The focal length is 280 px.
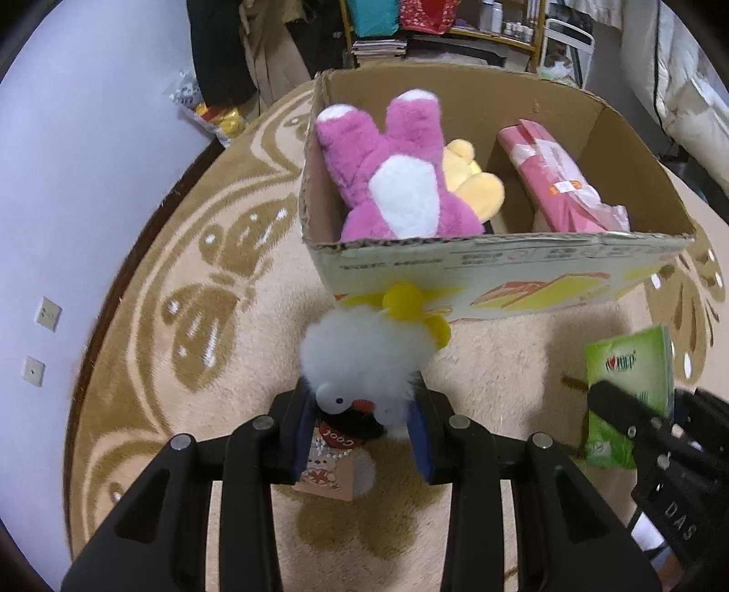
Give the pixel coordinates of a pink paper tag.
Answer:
[326, 469]

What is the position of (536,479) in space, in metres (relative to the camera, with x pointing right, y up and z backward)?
(0.045, -0.047, -0.050)

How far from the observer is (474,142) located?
0.643ft

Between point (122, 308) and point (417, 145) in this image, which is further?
point (122, 308)

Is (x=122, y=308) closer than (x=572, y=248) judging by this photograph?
No

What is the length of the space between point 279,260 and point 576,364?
245 mm

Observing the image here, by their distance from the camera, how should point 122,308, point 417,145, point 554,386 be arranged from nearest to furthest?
1. point 417,145
2. point 554,386
3. point 122,308

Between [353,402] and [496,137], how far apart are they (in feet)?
0.745

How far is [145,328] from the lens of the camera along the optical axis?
0.218m

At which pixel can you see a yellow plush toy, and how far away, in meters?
[474,180], 0.144 meters

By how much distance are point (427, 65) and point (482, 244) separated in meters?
0.144

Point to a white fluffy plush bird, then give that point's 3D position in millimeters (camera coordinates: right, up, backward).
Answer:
(364, 359), at (1, -20, -90)

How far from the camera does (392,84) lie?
149mm

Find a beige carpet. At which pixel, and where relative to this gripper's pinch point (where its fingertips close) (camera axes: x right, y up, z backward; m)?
[191,291], offset (-0.156, 0.040, -0.097)

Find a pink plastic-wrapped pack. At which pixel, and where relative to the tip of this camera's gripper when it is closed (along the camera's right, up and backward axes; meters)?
[555, 178], offset (0.130, 0.114, -0.011)

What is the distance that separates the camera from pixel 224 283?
0.228 m

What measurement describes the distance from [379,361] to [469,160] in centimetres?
14.5

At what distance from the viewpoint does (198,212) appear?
277mm

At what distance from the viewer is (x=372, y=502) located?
0.139m

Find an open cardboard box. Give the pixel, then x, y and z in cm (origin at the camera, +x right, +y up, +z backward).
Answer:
(501, 269), at (5.7, 1.2, -10.4)

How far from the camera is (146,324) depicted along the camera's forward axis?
0.220 metres

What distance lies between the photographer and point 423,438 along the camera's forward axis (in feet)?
0.247

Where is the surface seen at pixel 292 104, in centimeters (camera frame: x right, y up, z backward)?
(-11.4, 32.0, -37.8)
